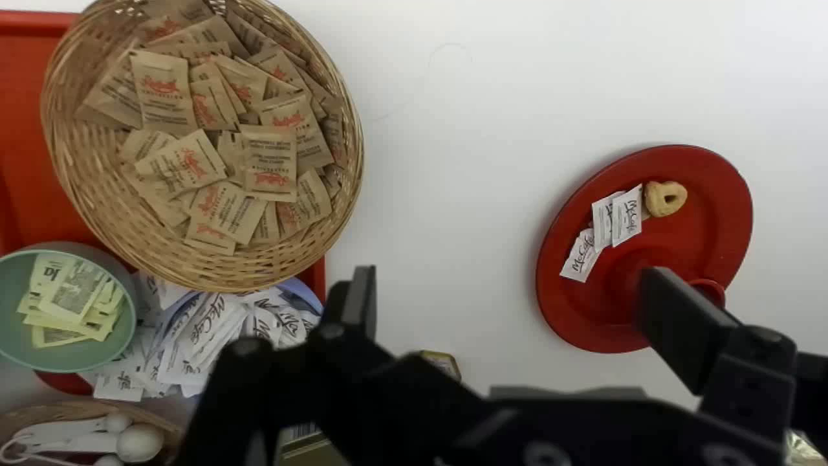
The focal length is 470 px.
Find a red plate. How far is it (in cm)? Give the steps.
Pixel: (718, 194)
Opposite edges: (536, 306), (748, 188)
Apparent size = sqrt((748 - 536)^2 + (306 - 188)^2) = 243 px
Physical size: about 26.6 cm
Depth = focal length * physical size / apparent size = 470 * 26.6 / 243 = 51.4 cm
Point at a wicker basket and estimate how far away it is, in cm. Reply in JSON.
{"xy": [349, 194], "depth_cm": 39.1}
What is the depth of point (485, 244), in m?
0.517
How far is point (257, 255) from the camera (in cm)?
41.3
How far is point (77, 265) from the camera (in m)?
0.426
